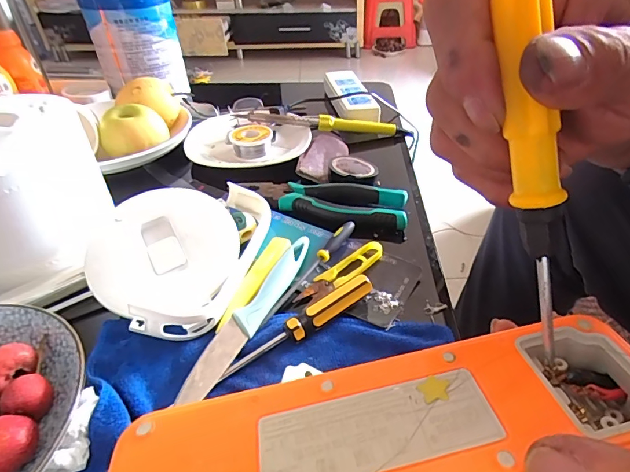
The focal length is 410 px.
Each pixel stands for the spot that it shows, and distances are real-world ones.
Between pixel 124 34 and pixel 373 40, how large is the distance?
1.870 m

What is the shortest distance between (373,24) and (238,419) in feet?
7.710

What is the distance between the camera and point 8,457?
0.781 feet

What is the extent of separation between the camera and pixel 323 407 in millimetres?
151

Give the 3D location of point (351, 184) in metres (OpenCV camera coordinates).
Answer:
(0.042, -0.058, 0.458)

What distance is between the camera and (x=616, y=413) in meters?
0.149

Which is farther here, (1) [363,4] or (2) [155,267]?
(1) [363,4]

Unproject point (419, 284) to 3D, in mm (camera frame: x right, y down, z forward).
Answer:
(92, 42, 356)

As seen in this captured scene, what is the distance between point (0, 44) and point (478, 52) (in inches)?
25.28

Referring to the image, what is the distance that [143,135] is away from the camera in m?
0.495

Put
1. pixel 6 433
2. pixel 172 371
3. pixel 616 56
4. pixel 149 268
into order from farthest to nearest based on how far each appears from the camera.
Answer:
pixel 149 268 → pixel 172 371 → pixel 6 433 → pixel 616 56

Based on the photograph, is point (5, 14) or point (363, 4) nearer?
point (5, 14)

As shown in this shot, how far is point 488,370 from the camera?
0.495 feet

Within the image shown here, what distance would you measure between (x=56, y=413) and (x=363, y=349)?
7.85 inches

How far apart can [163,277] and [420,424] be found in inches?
10.00

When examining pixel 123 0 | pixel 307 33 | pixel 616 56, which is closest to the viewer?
pixel 616 56

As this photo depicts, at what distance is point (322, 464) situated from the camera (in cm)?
13.4

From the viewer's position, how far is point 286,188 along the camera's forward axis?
45.8 centimetres

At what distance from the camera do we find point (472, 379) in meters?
0.150

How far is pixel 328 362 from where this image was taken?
0.301 m

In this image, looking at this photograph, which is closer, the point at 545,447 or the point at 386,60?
the point at 545,447

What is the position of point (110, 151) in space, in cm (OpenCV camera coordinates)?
(-23.9, -10.0, 50.2)

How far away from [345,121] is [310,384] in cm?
46.1
